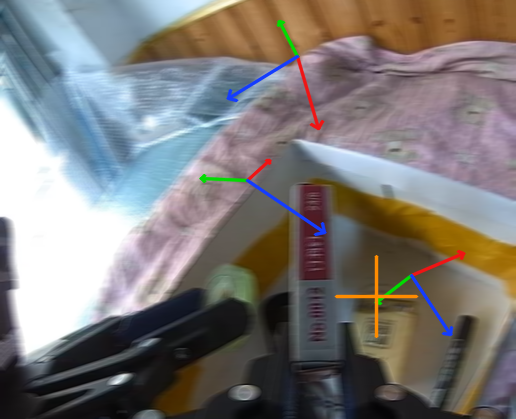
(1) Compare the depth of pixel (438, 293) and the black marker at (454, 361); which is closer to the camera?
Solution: the black marker at (454, 361)
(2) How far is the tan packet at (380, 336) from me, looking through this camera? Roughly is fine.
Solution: 23 cm
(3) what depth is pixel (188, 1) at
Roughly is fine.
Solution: 62 cm
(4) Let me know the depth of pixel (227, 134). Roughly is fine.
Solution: 53 cm
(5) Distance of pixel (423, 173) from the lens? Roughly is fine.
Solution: 19 cm
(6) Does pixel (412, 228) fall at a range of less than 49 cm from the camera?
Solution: yes
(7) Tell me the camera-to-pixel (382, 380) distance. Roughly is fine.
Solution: 8 cm
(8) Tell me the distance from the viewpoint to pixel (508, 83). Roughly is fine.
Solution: 34 cm
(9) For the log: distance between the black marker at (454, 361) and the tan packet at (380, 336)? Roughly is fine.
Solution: 7 cm
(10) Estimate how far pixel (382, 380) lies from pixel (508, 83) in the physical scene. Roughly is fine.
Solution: 49 cm
